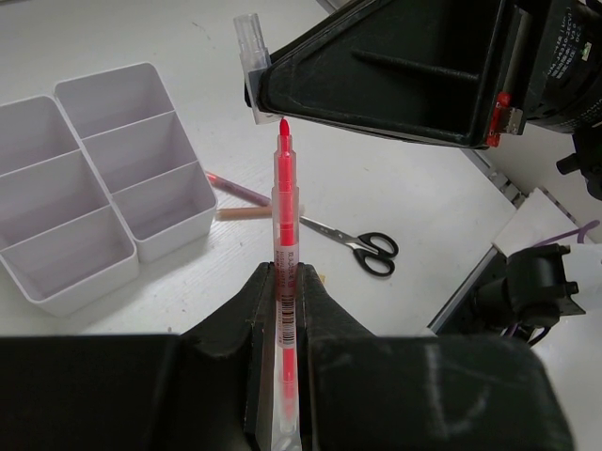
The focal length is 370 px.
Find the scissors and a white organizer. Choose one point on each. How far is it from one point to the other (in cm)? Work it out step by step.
Scissors: at (364, 249), depth ≈ 50.6 cm
White organizer: at (114, 194), depth ≈ 34.1 cm
Difference in the image plane ≈ 26.6 cm
Depth difference = 50.6 - 34.1 = 16.5 cm
Total distance = √(difference in the image plane² + depth difference²) = √(26.6² + 16.5²) = 31.3 cm
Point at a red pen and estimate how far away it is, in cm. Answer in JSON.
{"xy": [285, 192], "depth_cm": 13.0}
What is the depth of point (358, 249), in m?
0.50
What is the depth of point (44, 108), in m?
0.32
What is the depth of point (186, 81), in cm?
53.2
